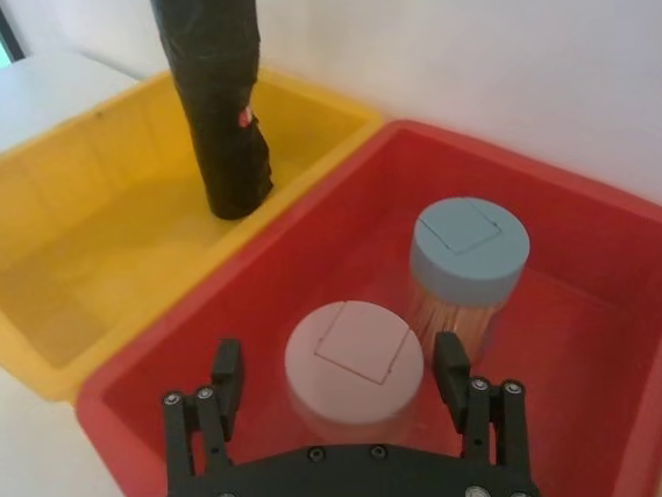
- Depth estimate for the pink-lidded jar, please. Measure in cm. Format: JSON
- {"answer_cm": 16.4}
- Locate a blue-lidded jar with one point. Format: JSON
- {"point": [470, 250]}
